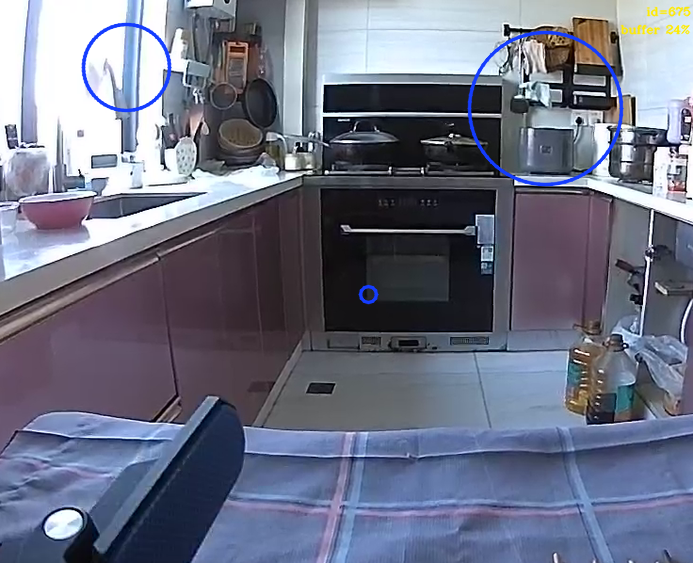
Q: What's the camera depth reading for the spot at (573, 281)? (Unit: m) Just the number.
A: 2.44
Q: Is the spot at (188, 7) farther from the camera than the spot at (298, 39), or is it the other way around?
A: spot at (298, 39)
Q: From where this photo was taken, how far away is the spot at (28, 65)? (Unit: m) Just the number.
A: 1.54
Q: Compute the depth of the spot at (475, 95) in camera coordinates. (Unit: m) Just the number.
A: 2.72
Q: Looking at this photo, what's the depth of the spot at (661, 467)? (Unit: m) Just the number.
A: 0.37
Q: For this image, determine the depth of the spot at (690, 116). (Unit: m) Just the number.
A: 1.68
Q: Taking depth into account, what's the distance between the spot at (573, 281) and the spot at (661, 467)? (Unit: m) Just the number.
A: 2.22
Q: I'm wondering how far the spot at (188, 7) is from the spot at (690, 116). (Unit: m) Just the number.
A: 2.13
